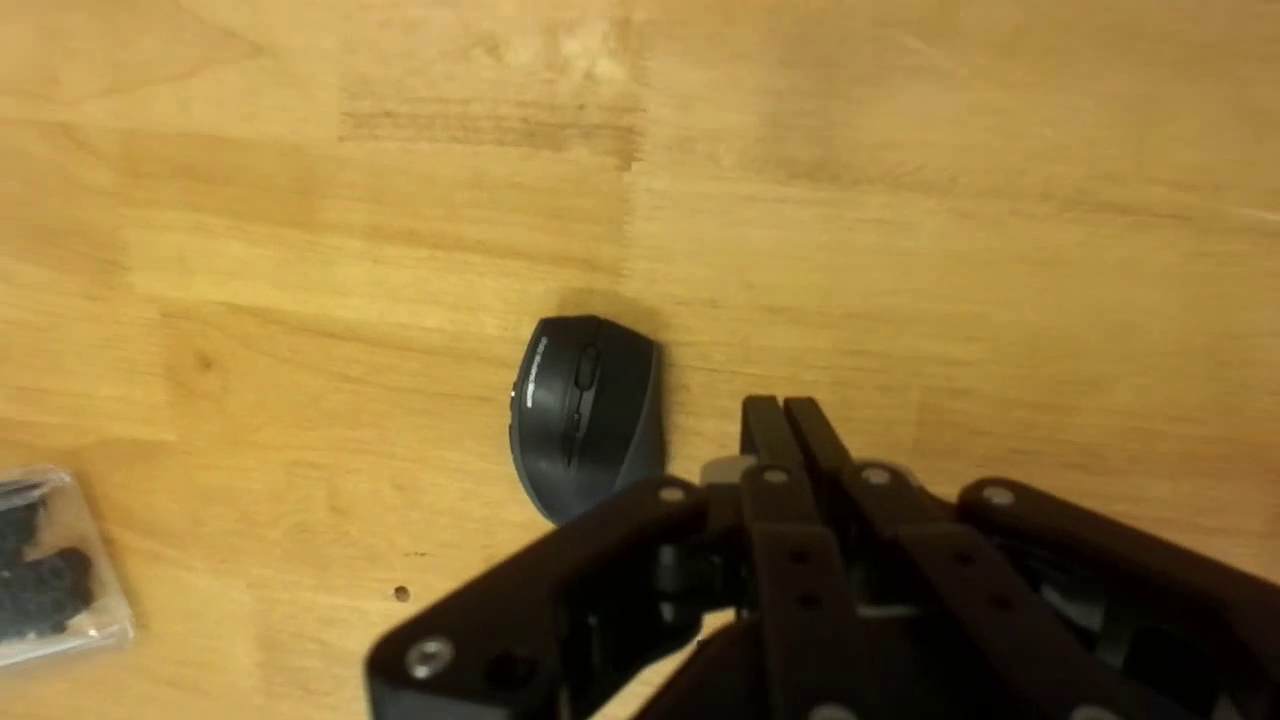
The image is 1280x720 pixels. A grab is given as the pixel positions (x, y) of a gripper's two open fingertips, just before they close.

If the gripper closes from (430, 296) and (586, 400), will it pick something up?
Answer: No

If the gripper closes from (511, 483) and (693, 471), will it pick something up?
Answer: No

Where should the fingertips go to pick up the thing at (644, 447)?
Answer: [[499, 411], [683, 418]]

